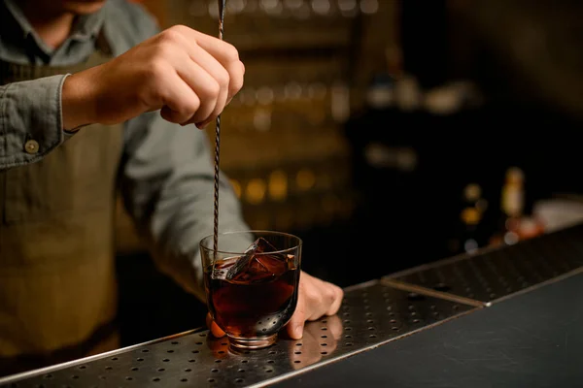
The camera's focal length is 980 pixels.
Operator: Based on this photo, what's the distance between the ice cube at pixel x=257, y=263 and the point at x=43, y=284? Roughly is fine.
Robot: 0.5 m
Operator: Check whether the blurred bottle at pixel x=510, y=208 lies at a greater depth than the dark cocktail. (yes/no)
Robot: Yes
Operator: Give the 3D distance separating the blurred bottle at pixel x=510, y=208 and the dark cocktail at pixel x=252, y=284. Roughly is fine.
Robot: 1.0 m
